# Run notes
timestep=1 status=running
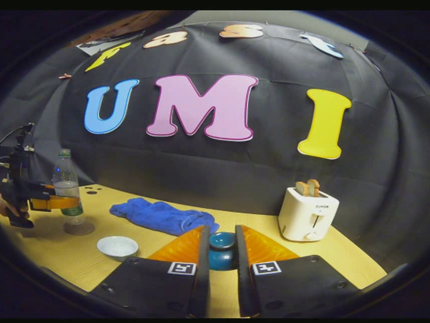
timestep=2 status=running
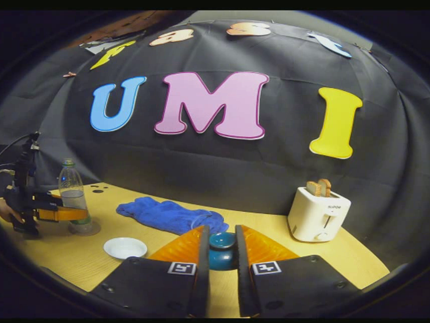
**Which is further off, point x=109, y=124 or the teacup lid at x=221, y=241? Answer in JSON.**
{"result": "point x=109, y=124"}

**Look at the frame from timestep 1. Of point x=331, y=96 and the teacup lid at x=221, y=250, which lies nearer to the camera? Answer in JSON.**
{"result": "teacup lid at x=221, y=250"}

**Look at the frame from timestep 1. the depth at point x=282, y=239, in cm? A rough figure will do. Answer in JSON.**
{"result_cm": 34}

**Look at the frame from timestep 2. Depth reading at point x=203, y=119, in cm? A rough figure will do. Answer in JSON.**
{"result_cm": 47}

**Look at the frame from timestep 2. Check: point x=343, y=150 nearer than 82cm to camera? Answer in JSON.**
{"result": true}

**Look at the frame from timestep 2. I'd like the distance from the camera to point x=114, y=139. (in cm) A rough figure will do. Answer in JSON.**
{"result_cm": 56}

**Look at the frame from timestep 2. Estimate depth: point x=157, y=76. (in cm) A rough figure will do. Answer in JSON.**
{"result_cm": 46}

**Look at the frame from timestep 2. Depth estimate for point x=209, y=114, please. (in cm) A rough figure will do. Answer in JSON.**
{"result_cm": 46}

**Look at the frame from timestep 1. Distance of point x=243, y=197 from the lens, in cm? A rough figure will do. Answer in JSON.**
{"result_cm": 51}

